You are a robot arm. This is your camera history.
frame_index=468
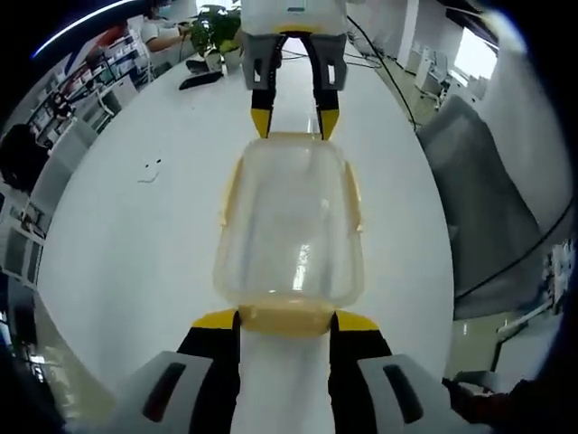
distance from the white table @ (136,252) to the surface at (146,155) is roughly 0.24 m
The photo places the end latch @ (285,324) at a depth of 0.11 m.
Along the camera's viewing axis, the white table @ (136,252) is 0.25 m out.
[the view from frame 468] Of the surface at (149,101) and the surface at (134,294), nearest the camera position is the surface at (134,294).
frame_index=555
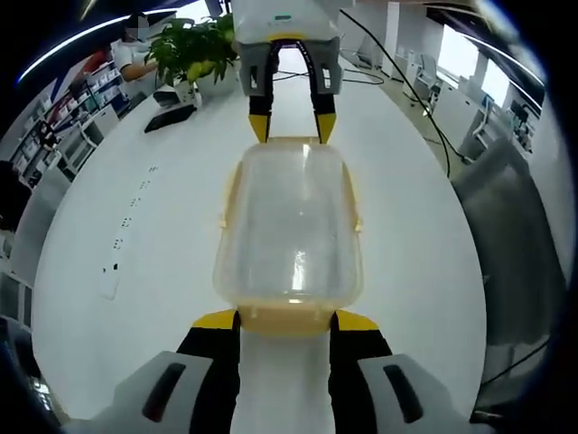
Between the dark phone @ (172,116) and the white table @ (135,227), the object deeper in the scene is the dark phone.
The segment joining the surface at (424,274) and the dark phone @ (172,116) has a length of 0.67 m.
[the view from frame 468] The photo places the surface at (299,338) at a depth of 0.20 m.
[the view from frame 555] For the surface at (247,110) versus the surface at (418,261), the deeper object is the surface at (247,110).
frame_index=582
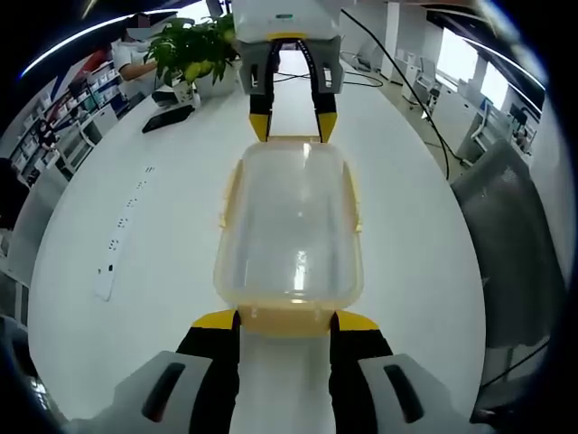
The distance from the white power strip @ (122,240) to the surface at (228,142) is 0.26 m.
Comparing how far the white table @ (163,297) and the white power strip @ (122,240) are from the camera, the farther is the white power strip.
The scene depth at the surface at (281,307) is 0.11 m.
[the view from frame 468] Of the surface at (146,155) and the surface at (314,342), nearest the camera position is the surface at (314,342).
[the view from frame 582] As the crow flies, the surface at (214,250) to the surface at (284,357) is 0.14 m.
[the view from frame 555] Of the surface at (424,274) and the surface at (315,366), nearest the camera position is the surface at (315,366).
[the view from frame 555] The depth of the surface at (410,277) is 0.19 m.
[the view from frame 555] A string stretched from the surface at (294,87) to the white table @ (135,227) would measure 0.56 m.
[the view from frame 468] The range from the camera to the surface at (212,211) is 0.27 m.
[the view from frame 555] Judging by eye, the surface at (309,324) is 0.11 m from the camera.
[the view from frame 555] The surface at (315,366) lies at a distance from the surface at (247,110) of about 0.50 m.
